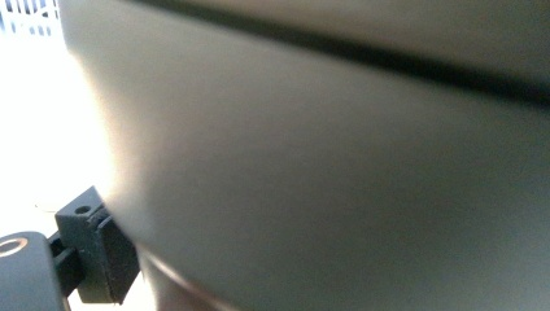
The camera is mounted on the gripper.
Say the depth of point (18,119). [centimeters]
23.8
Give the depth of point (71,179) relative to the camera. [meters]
0.189
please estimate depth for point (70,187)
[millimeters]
183
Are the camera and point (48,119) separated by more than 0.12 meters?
yep
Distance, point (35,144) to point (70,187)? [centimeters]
6.6
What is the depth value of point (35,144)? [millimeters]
215
